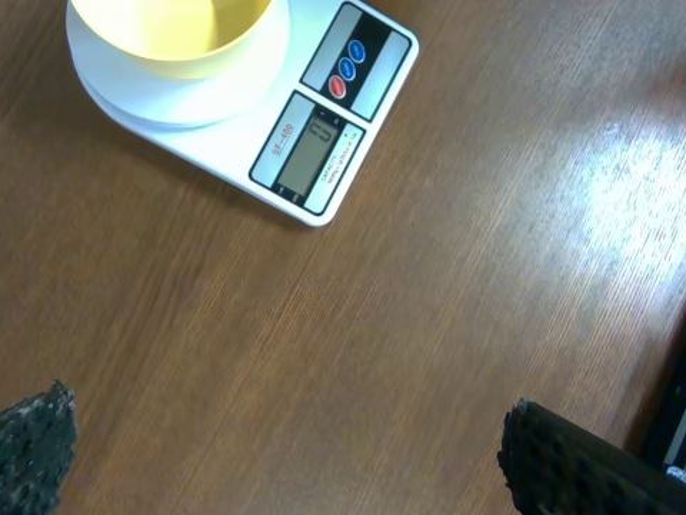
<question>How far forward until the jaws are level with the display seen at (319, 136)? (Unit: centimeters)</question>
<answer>About 24.2 cm, forward only.</answer>
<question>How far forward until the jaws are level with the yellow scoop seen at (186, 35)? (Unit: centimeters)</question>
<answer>About 25.1 cm, forward only.</answer>
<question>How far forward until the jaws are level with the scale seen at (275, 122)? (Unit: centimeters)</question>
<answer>About 24.3 cm, forward only.</answer>
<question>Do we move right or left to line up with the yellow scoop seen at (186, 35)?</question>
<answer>I'm going with left.</answer>
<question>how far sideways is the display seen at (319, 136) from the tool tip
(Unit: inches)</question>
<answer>It comes to 0.6 in to the right.</answer>
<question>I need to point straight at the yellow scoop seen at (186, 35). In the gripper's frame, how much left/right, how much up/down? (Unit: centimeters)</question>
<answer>Shift 6.9 cm to the left and 7.1 cm up.</answer>
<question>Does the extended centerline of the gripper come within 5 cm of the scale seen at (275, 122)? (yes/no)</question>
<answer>Yes.</answer>
